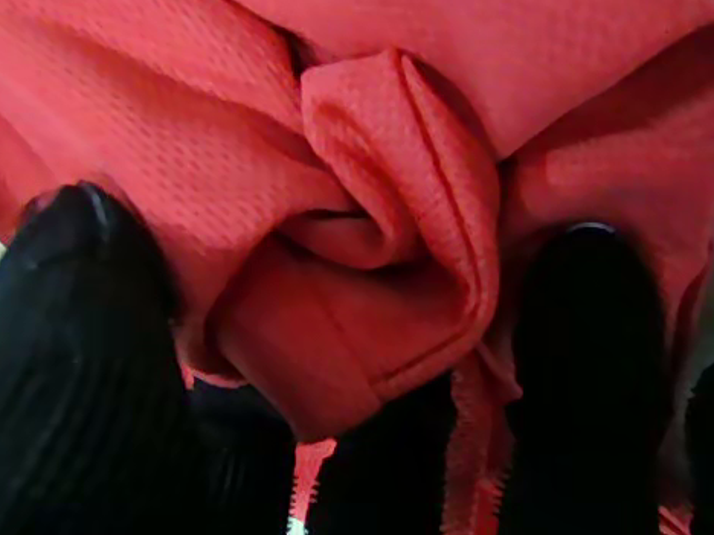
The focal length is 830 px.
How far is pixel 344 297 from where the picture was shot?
10.9 centimetres

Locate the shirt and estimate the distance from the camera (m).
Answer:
[369, 182], 0.104 m

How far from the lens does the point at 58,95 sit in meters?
0.107

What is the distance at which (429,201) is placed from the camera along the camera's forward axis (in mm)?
104

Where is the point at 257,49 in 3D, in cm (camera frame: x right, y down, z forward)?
(-1.3, -2.7, 10.5)

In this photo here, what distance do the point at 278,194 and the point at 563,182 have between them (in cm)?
3.6

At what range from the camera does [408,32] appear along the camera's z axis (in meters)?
0.101

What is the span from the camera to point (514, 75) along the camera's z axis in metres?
0.097

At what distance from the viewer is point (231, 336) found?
0.345 feet

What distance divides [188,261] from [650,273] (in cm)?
6.0

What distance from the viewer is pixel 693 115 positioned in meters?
0.095

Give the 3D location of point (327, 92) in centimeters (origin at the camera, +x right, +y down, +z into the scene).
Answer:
(-0.4, -2.1, 10.3)

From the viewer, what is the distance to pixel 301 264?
0.108 m

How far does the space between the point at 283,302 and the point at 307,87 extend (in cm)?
2.7
